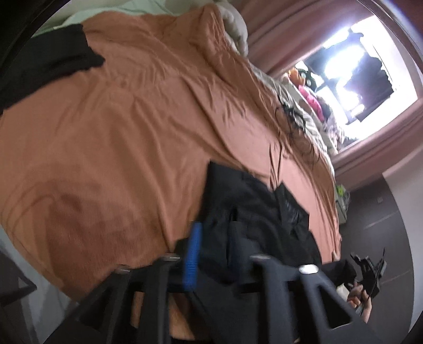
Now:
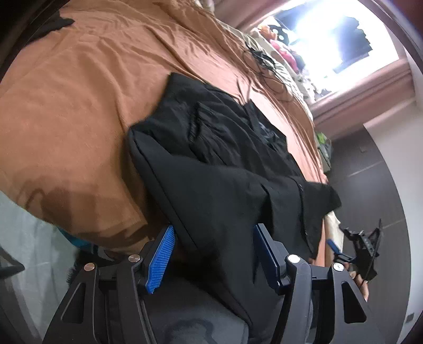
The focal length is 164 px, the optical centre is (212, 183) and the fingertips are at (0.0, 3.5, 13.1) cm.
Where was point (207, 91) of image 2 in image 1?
[245, 189]
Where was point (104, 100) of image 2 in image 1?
[146, 212]
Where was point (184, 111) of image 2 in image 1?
[224, 225]
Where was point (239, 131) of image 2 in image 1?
[268, 230]
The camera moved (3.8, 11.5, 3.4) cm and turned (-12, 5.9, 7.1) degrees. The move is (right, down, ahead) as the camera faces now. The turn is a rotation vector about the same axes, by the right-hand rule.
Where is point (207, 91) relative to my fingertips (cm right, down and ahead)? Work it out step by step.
In image 1: (245, 189)
Lens distortion: too large to triangulate
Depth ≈ 27.7 cm
Right of the camera ≈ -1.0 cm
Down from the camera ≈ -17.6 cm
From the fingertips = (right, down, depth) − fingertips = (-1.0, -17.6, 27.7) − (0.0, 3.5, 13.1) = (-1.0, -21.1, 14.6) cm
Would closing now pinch that exact spot? no
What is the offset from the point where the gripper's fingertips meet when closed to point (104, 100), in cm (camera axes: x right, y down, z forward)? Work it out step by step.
In image 1: (146, 212)
Lens distortion: too large to triangulate
Depth ≈ 15.4 cm
Right of the camera ≈ -13.8 cm
Down from the camera ≈ -10.6 cm
From the fingertips = (right, down, depth) − fingertips = (-13.8, -10.6, 15.4) − (0.0, 3.5, 13.1) = (-13.8, -14.1, 2.3) cm
Would closing now pinch that exact spot? no
